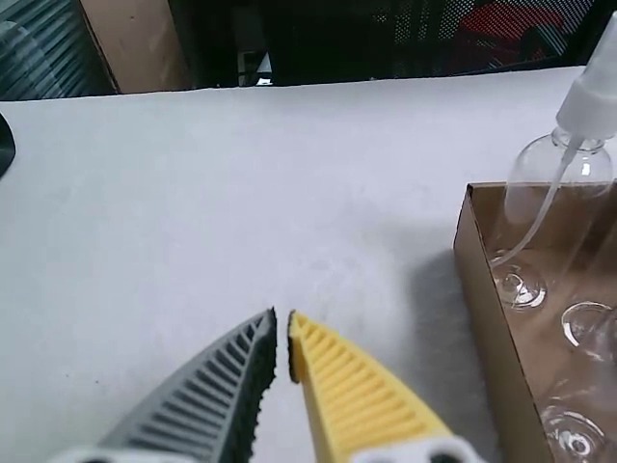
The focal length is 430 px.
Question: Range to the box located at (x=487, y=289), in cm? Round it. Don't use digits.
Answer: twenty-one centimetres

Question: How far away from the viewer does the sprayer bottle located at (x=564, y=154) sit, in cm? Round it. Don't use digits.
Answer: eighteen centimetres

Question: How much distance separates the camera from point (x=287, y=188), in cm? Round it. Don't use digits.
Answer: thirty-four centimetres

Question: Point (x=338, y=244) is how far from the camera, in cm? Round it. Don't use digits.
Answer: twenty-nine centimetres

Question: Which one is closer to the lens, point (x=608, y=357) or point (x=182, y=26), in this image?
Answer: point (x=608, y=357)

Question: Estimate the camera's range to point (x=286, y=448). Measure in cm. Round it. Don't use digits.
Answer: twenty centimetres

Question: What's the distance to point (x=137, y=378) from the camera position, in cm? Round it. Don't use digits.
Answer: twenty-three centimetres

